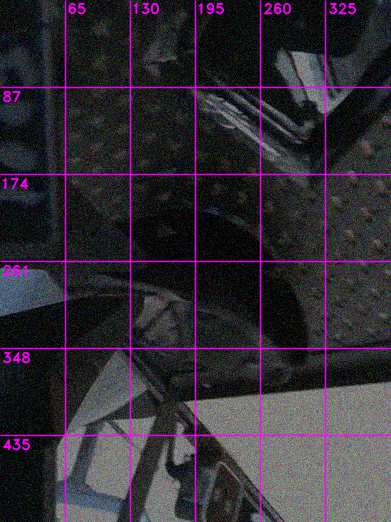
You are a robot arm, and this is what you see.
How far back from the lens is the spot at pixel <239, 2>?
100 mm
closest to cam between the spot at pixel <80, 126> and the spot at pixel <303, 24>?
The spot at pixel <303, 24>
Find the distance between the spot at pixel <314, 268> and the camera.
156 mm
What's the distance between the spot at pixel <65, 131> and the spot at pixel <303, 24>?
103 mm
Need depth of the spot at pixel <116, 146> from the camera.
149 mm
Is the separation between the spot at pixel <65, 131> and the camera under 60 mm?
No
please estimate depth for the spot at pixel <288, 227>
148 mm
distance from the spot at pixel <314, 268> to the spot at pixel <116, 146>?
101 mm
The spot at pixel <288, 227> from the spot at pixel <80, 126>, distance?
98 mm
